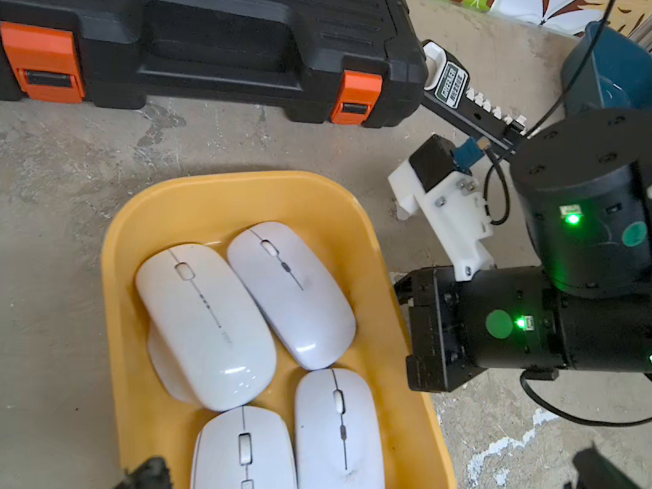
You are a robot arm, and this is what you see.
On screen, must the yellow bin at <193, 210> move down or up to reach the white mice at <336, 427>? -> Down.
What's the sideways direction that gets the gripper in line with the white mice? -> Left.
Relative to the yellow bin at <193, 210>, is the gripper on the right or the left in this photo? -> Right.
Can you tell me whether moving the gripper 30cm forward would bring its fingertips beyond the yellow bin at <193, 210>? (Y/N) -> Y.
